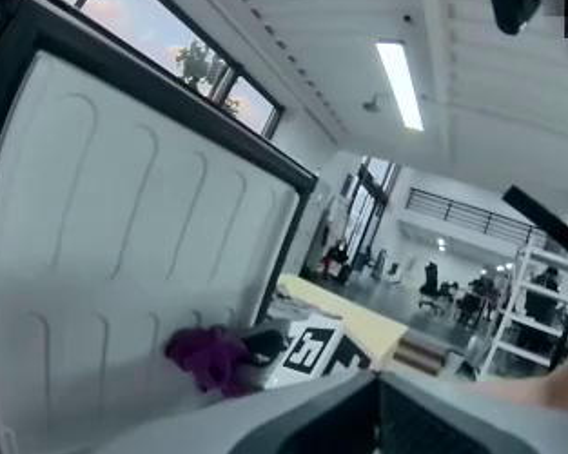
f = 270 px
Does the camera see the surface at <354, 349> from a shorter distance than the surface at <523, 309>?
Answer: yep
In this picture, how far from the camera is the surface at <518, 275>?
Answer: Relative to the camera, the surface at <518, 275> sits at a depth of 2.25m.
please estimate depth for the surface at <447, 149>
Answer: The camera is separated from the surface at <447, 149> by 2.90m.
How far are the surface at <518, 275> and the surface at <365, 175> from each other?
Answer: The surface at <518, 275> and the surface at <365, 175> sit about 2.59m from each other.
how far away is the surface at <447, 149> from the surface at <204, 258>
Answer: The 3D distance between the surface at <204, 258> and the surface at <447, 149> comes to 3.45m.
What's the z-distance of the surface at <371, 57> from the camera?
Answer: The z-distance from the camera to the surface at <371, 57> is 2.26m.
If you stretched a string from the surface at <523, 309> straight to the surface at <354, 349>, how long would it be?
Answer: A straight line from the surface at <523, 309> to the surface at <354, 349> would be 3.51m long.
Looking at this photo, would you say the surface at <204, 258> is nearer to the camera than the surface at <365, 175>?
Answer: yep
